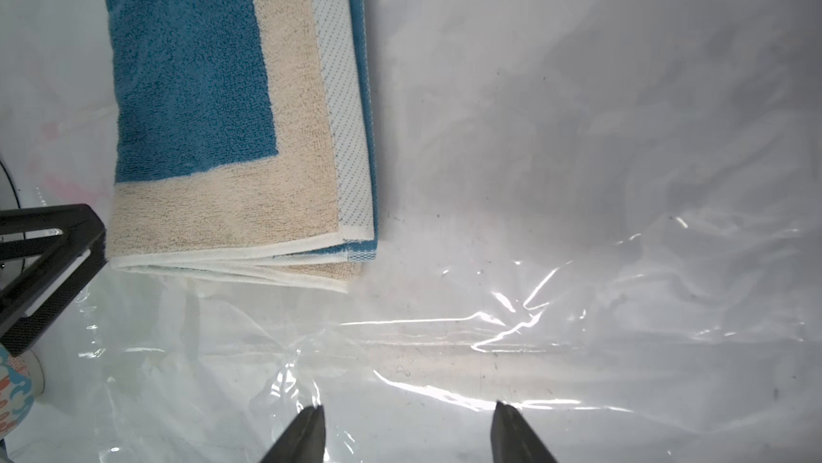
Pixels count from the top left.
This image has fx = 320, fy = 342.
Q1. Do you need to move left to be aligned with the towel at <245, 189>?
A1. yes

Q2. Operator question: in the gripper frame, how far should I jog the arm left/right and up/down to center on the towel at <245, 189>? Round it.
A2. left 9 cm; up 3 cm

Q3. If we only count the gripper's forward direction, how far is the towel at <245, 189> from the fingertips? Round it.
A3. 11 cm

